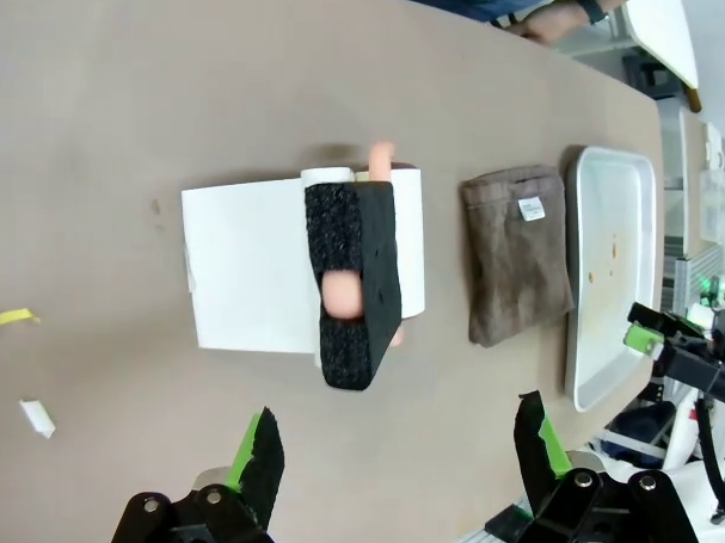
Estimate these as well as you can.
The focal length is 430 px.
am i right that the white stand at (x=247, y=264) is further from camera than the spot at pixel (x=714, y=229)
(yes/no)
No.
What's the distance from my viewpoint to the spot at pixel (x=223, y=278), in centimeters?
25.6 cm.
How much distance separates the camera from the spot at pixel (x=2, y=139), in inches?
7.4 in.
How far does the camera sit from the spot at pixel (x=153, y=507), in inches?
3.1 in.
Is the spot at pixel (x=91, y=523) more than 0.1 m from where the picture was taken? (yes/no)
Yes.
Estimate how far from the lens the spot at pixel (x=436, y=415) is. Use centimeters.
40.5 cm.
